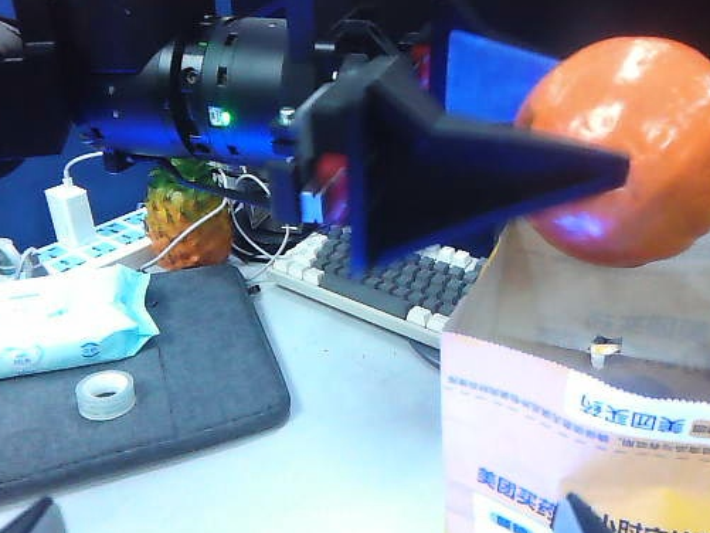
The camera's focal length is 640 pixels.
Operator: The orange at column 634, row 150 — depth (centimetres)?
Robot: Roughly 20.0 cm.
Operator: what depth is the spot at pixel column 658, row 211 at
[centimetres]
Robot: Roughly 20.5 cm.
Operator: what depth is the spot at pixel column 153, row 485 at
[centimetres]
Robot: Roughly 52.5 cm.
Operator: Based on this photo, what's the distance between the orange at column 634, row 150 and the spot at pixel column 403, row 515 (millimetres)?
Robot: Roughly 374 mm.
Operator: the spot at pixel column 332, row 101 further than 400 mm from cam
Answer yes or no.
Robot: No.
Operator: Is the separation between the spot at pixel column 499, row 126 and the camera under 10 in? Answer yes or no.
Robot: Yes.
